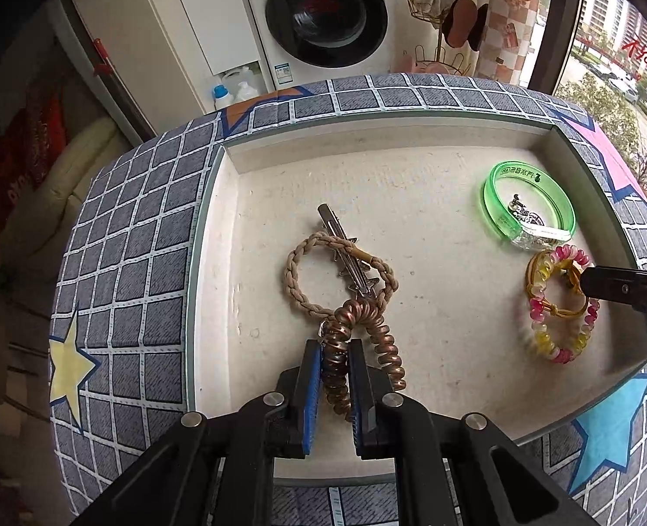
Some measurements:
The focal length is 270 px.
**Question:** closest to cam between point 533,356 and point 503,126?
**Answer:** Point 533,356

**Question:** closest to cam between point 477,71 and point 261,303?
**Answer:** Point 261,303

**Question:** closest to cam between point 392,313 and point 169,181?
**Answer:** Point 392,313

**Question:** distance camera point 346,413
Answer in cm.
**Answer:** 11.8 cm

**Question:** Roughly how far is point 346,413 from point 261,303 in the actual scene (cm)?
**Answer:** 7.8 cm

**Question:** Tell me the distance between point 503,126 and point 533,356. Answer in cm.
**Answer:** 17.6 cm

